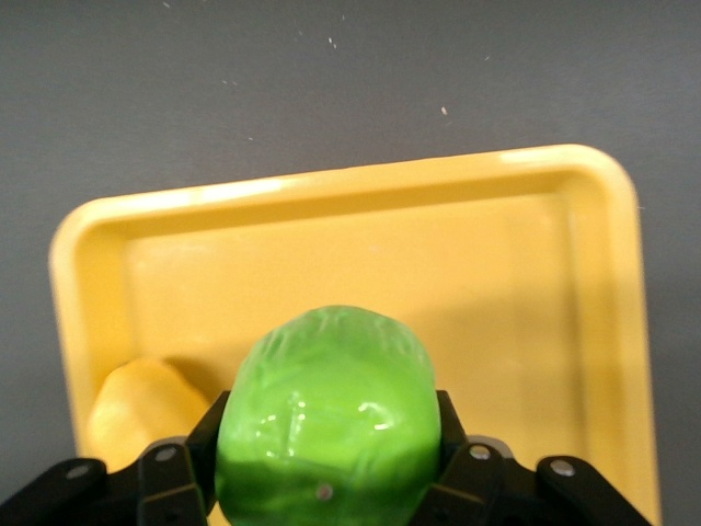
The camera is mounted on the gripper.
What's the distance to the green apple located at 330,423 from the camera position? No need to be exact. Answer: The green apple located at 330,423 sits 12 cm from the camera.
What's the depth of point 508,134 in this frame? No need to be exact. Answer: Point 508,134 is at a depth of 26 cm.
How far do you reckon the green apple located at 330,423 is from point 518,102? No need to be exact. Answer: The distance from the green apple located at 330,423 to point 518,102 is 23 cm.
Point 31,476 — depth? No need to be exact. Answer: From the look of it, point 31,476 is 28 cm from the camera.
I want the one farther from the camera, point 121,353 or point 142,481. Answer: Measured from the camera, the farther of point 121,353 and point 142,481 is point 121,353.
